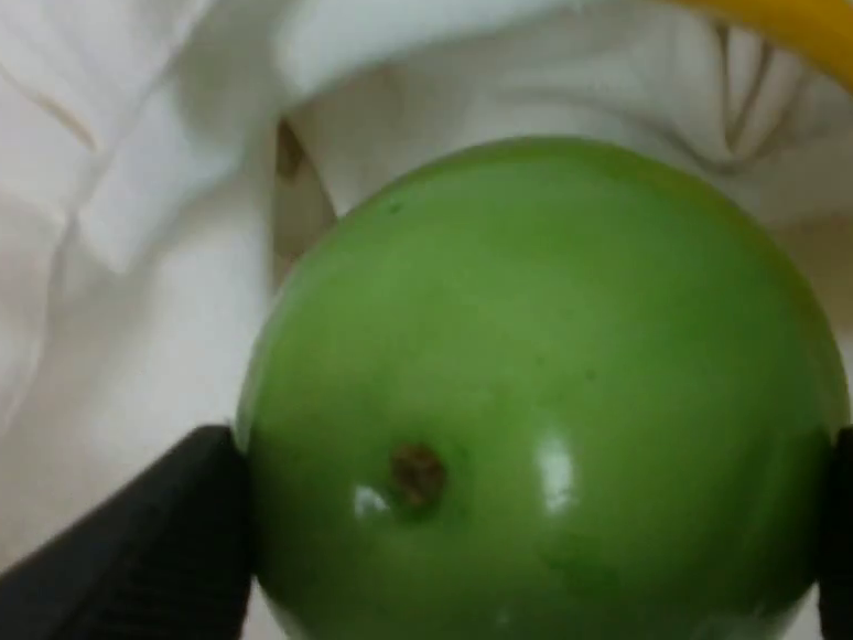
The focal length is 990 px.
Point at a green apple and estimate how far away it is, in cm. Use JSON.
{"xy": [544, 406], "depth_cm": 9.5}
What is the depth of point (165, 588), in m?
0.09
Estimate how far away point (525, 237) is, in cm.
10.2
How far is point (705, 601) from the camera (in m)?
0.10
